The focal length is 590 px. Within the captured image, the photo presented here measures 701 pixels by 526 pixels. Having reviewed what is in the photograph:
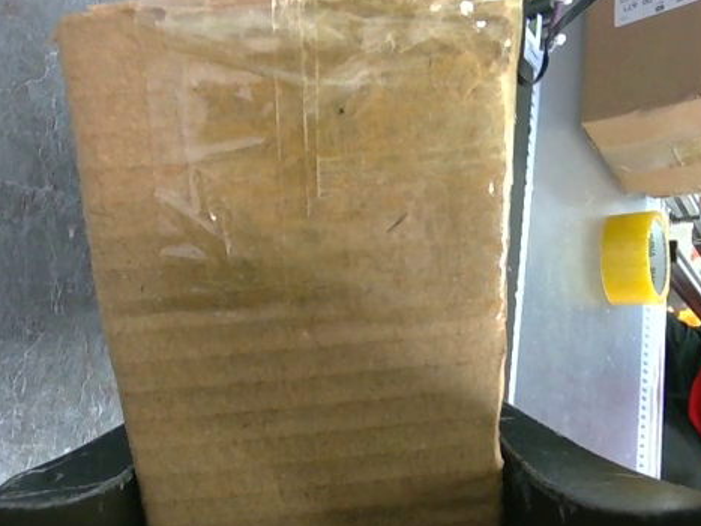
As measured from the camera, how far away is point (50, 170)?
185 mm

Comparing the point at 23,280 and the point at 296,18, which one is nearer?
the point at 296,18

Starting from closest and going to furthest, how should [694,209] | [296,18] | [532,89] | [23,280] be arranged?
[296,18]
[23,280]
[532,89]
[694,209]

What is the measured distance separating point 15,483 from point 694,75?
565 millimetres

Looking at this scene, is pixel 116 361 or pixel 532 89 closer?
pixel 116 361

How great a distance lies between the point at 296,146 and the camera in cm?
7.0

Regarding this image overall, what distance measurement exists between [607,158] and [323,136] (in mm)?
595

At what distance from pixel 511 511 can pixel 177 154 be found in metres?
0.07

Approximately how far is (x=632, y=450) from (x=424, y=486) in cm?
66.8

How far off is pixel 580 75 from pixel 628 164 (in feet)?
0.35

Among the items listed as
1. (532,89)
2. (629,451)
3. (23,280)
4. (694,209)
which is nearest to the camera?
(23,280)

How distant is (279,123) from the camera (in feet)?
0.23

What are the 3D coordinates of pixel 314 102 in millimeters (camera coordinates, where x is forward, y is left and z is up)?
(70, 4, 19)

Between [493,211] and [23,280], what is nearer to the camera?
[493,211]

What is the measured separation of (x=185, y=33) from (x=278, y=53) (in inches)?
0.43

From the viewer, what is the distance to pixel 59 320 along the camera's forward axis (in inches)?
7.22

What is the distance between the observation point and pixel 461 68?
0.231ft

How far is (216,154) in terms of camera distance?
2.76 inches

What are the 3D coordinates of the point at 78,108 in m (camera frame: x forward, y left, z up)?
(0.069, 0.032, 0.018)

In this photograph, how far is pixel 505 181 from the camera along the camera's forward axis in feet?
0.24

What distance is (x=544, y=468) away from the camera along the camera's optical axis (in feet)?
0.26

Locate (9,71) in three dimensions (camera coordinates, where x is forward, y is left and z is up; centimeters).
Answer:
(17.8, 10.3, 5.8)

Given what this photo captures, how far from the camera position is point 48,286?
0.596ft
